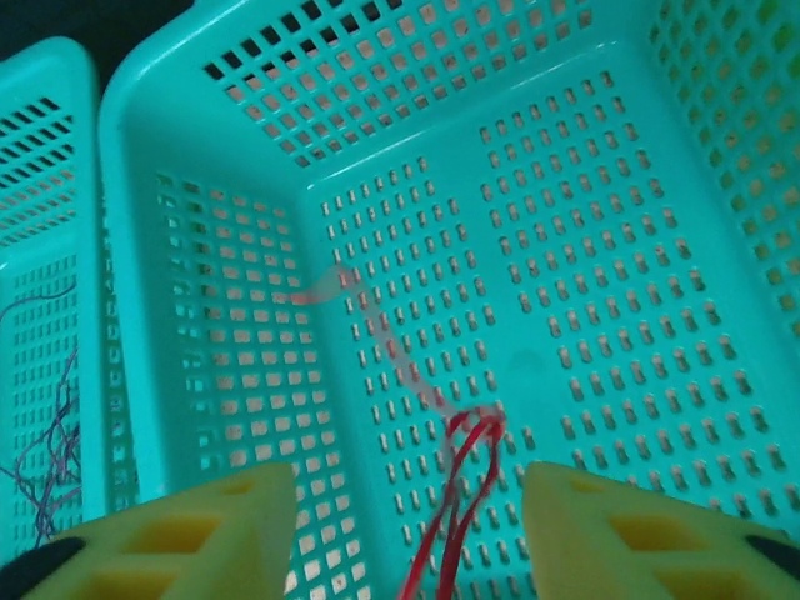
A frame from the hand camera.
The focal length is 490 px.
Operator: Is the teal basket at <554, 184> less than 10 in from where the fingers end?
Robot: yep
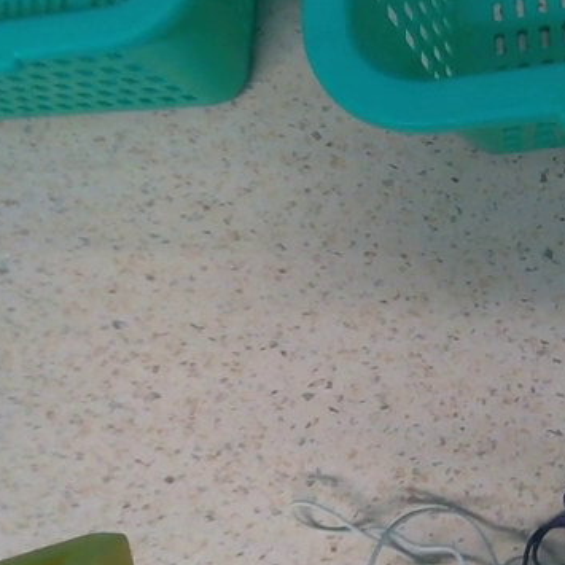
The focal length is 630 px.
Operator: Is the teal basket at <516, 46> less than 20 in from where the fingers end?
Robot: yep
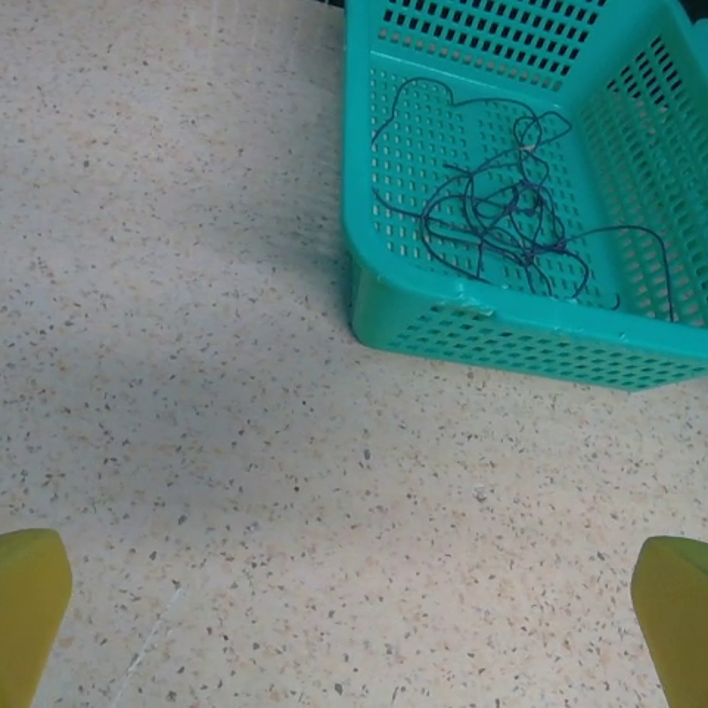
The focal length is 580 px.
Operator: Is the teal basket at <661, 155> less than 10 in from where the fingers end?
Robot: nope
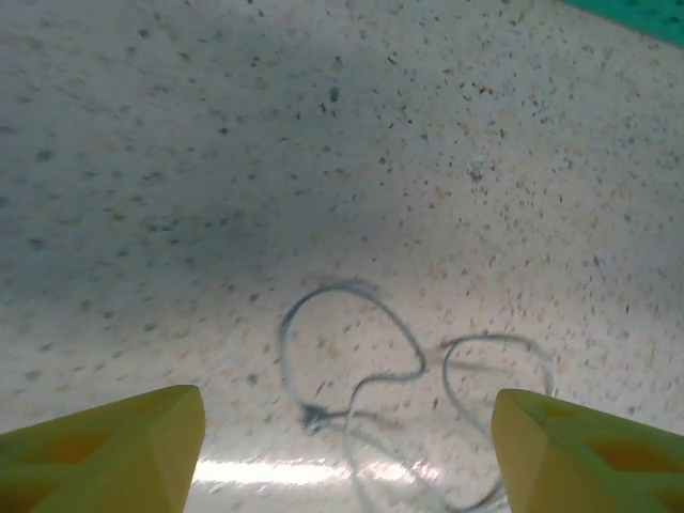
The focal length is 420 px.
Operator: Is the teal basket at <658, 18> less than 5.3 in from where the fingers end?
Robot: nope
